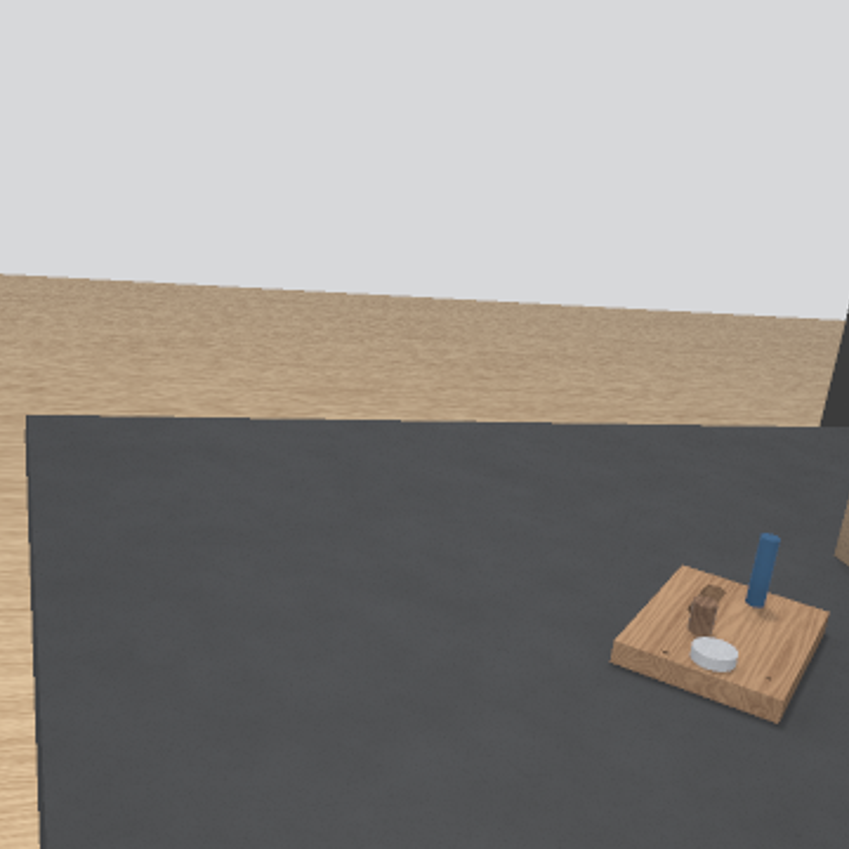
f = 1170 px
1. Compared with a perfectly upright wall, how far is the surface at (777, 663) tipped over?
90°
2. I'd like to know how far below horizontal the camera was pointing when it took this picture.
18°
